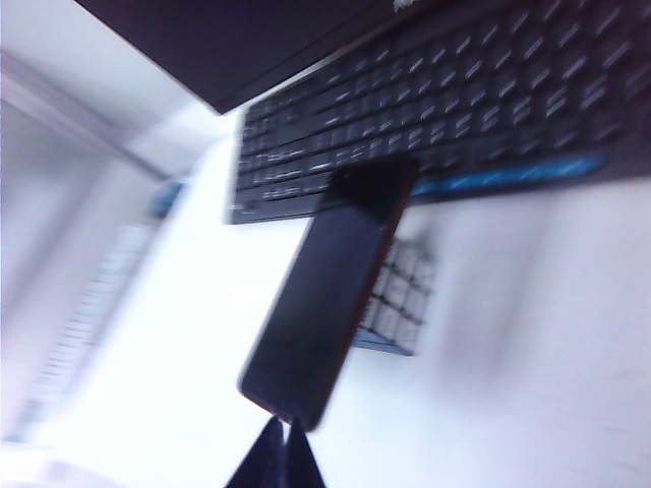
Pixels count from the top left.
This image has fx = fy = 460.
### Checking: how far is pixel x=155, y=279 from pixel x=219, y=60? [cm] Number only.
33.1

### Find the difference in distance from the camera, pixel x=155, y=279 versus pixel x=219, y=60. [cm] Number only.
20.5

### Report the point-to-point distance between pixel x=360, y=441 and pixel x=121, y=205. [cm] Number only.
73.1

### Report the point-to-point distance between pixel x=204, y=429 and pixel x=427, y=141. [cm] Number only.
28.5

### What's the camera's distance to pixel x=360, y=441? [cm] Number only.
27.1

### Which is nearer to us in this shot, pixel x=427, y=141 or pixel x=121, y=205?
pixel x=427, y=141

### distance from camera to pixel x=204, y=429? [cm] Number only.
37.9

